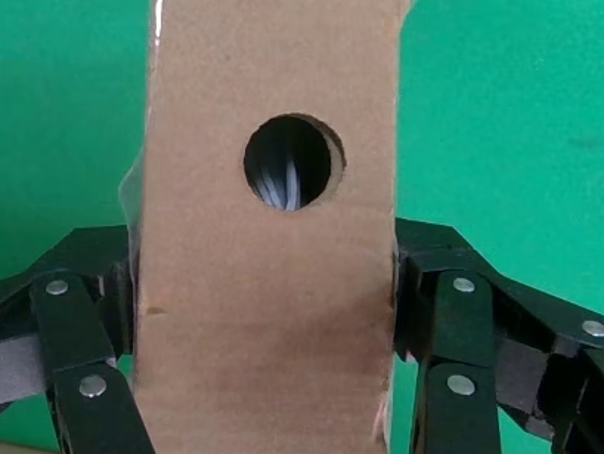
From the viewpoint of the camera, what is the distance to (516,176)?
434mm

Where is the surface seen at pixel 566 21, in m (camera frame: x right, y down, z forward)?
(0.174, -0.137, 0.440)

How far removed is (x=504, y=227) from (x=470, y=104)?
0.272 feet

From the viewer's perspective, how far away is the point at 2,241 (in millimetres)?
380

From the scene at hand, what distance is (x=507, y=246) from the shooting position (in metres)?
0.433

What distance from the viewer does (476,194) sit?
1.420 ft

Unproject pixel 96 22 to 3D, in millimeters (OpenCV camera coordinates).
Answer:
(-132, -131, 395)

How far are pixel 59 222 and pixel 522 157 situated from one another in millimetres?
299

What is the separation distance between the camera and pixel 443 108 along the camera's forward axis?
432mm

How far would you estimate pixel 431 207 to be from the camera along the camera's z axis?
1.411 feet

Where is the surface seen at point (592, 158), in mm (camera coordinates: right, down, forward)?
(187, -45, 438)

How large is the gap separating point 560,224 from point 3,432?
1.208ft

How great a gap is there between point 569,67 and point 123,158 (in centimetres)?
29.8

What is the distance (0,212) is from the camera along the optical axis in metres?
0.381

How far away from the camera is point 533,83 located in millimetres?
436

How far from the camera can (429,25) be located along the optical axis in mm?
432
